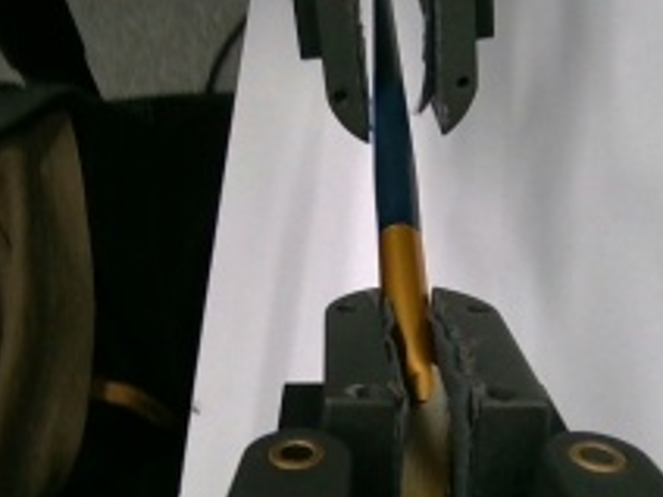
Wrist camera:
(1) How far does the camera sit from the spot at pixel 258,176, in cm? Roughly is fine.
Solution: 25 centimetres
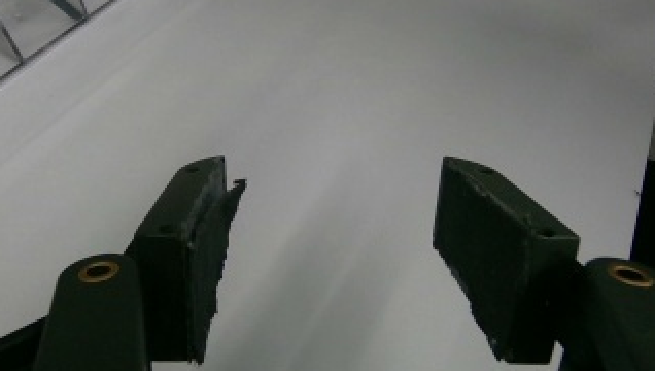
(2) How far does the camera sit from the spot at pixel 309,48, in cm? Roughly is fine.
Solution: 24 centimetres
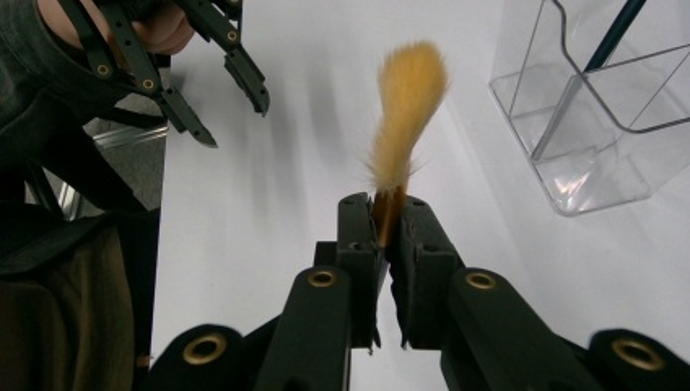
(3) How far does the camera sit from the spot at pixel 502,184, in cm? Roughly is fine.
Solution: 24 centimetres
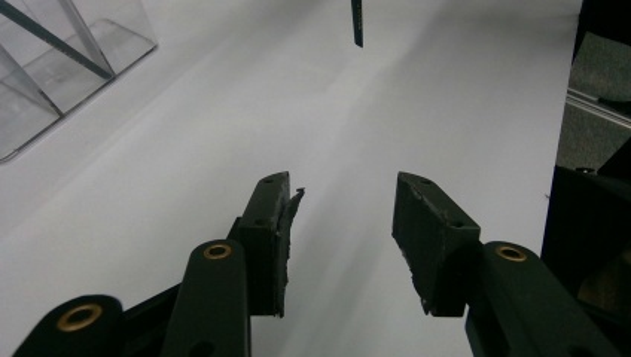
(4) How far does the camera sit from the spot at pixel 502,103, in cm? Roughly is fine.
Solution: 24 centimetres
